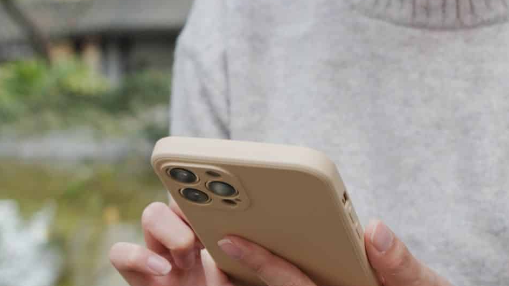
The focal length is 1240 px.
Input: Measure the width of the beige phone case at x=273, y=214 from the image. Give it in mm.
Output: 63 millimeters
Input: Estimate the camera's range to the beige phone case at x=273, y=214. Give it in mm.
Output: 513 millimeters
